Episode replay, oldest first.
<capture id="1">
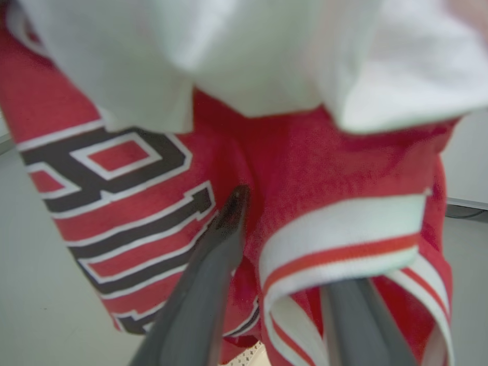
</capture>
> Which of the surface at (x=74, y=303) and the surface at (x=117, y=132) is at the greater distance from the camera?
The surface at (x=74, y=303)
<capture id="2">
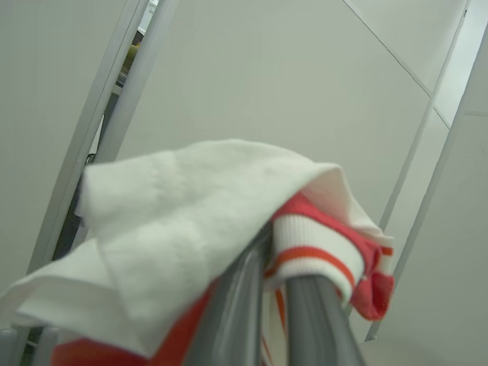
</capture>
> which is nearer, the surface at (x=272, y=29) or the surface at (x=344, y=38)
The surface at (x=272, y=29)
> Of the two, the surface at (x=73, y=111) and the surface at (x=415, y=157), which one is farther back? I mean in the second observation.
The surface at (x=415, y=157)
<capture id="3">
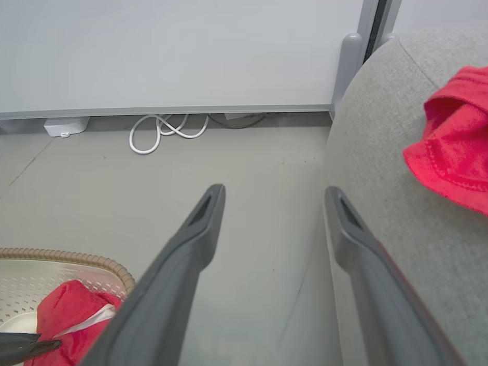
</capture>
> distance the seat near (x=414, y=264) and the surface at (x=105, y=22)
62.2 centimeters
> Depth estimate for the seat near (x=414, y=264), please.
12.6 centimeters
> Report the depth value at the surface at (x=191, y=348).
36.3 centimeters
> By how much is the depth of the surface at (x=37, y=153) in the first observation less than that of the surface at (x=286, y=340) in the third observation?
28.3 centimeters
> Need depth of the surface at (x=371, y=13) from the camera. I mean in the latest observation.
44.9 centimeters
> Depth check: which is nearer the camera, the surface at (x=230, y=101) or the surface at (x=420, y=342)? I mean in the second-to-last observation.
The surface at (x=230, y=101)
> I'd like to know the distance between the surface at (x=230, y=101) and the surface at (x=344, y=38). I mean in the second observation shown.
40.4 centimeters
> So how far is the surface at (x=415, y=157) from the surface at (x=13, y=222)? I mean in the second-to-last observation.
120.4 centimeters
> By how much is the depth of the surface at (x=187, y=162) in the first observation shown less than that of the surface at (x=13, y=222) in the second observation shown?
39.4 centimeters
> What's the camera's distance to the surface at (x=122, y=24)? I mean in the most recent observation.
50.0 centimeters
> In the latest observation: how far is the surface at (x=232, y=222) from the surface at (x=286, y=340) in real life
22.1 centimeters
